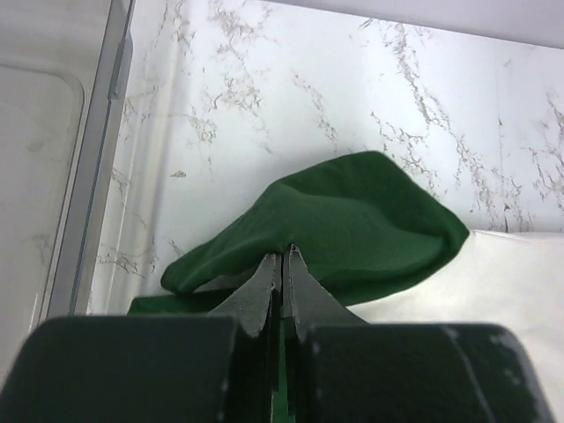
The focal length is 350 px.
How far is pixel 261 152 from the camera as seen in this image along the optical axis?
293mm

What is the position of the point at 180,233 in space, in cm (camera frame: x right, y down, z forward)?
(-8.4, 1.6, 27.3)

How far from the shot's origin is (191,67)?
0.29m

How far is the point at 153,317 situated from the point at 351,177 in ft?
0.83

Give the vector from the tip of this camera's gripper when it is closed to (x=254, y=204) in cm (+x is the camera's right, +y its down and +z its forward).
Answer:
(-2.5, -2.6, 13.2)

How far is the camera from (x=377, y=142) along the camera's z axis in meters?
0.31

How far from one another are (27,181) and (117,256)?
8.9 centimetres

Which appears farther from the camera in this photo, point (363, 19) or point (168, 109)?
point (363, 19)

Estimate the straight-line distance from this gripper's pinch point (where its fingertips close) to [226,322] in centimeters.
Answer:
11.5

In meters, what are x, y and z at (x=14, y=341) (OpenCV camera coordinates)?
(-0.194, 0.092, 0.244)

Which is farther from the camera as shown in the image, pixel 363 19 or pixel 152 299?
pixel 363 19

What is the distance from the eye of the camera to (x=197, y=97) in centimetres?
29.2

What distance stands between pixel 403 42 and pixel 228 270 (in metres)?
0.27

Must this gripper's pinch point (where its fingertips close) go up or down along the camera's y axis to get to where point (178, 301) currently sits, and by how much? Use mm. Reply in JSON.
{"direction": "down", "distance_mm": 48}

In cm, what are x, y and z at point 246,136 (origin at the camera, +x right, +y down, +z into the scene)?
(-3.4, -6.5, 29.3)

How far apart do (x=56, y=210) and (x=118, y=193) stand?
0.05 meters

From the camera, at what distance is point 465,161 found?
32.0cm

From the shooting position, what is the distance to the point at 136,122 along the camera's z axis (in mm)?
281

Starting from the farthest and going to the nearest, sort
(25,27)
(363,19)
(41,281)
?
(363,19)
(25,27)
(41,281)

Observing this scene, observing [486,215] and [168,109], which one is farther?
[486,215]

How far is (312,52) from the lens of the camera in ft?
1.03

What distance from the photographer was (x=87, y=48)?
282mm

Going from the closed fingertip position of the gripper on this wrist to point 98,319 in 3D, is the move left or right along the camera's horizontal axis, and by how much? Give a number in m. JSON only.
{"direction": "left", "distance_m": 0.017}

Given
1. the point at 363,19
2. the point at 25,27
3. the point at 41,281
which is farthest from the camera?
the point at 363,19

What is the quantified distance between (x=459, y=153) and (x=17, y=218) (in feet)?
1.23

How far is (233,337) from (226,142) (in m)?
0.27

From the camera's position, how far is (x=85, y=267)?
0.846ft
